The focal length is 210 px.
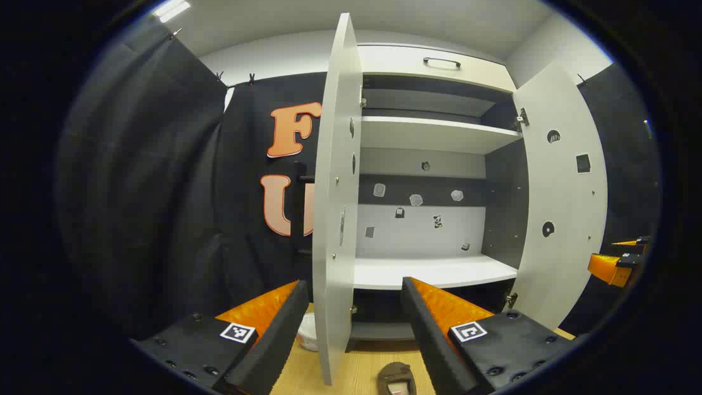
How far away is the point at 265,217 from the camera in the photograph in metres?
0.905

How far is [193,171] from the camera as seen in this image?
721mm

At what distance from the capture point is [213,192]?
0.811m

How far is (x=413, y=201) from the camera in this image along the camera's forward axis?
710mm

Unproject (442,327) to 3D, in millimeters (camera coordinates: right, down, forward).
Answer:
(47, 77, 76)

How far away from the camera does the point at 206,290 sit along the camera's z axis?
66.2 cm

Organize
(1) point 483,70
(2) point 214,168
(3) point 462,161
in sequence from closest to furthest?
1. (1) point 483,70
2. (3) point 462,161
3. (2) point 214,168

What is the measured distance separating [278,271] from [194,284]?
0.439 meters

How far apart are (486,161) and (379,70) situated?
564mm

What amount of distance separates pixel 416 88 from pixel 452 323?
2.287ft

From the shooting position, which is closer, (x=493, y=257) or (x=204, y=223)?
(x=493, y=257)

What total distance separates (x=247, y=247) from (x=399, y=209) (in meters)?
0.781

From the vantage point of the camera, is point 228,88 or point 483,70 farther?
point 228,88

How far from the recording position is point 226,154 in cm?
88.3

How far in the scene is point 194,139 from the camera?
2.381 ft

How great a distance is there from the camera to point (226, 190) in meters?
0.866

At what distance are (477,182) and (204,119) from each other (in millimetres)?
1334

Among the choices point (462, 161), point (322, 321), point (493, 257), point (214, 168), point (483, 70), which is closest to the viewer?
point (322, 321)

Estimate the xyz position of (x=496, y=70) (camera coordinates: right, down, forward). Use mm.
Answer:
(506, -494, 425)

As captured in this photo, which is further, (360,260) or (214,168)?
(214,168)

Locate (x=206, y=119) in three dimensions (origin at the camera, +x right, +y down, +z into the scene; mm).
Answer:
(-766, -458, 791)

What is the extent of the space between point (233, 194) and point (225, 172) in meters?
0.131

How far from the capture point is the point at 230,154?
898mm
